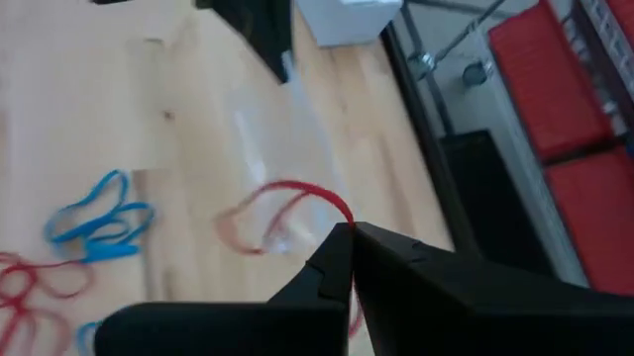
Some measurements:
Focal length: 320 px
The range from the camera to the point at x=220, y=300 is 29.8 centimeters.
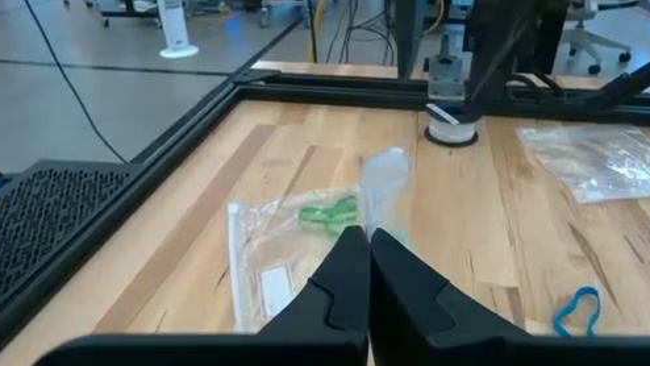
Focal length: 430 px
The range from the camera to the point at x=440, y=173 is 47.3 centimeters.
